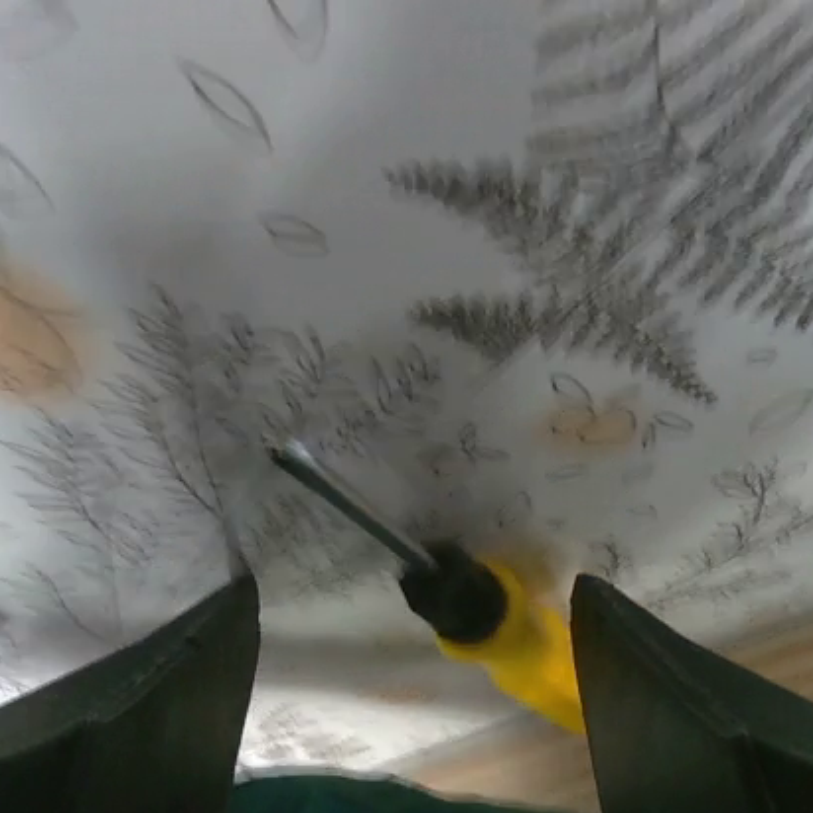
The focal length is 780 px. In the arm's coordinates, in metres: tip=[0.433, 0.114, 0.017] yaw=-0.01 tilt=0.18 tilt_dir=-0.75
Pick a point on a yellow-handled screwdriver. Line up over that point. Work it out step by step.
Yellow-handled screwdriver: at (488, 622)
Spot straight below the gripper: (413, 581)
Error right in the image ≈ 0.012 m
Error up in the image ≈ 0.008 m (measured parallel to the ground, though from here the point appears below the landing spot)
Image right, in the arm's axes = (cos(yaw), sin(yaw)) = (cos(-0.01), sin(-0.01)) = (1.000, -0.010)
Image up, in the arm's axes = (-sin(yaw), cos(yaw)) = (0.010, 1.000)
Move = error right × image right + error up × image up = 0.012 × (1.000, -0.010) + 0.008 × (0.010, 1.000) = (0.012, 0.008) m
Target = tip + move = (0.433, 0.114) + (0.012, 0.008) = (0.445, 0.122) m
Length of the move = √(0.012² + 0.008²) = 0.014 m
Lined up before the move (within 0.02 m)? 0.014 < 0.02, so yes
